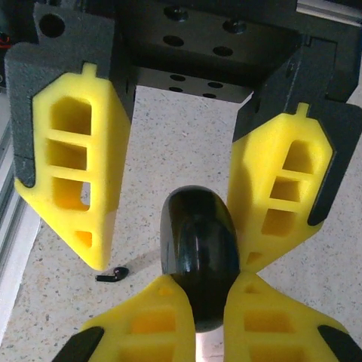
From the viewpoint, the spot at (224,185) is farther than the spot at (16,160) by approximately 295 millimetres.
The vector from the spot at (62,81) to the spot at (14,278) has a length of 270 millimetres.
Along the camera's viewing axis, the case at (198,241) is 85 millimetres out.
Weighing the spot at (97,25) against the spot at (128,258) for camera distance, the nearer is the spot at (97,25).
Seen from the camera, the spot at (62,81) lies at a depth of 79 millimetres.
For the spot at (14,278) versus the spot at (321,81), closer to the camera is the spot at (321,81).
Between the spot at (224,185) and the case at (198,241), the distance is 302 millimetres.
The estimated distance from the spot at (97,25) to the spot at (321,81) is 62 millimetres.
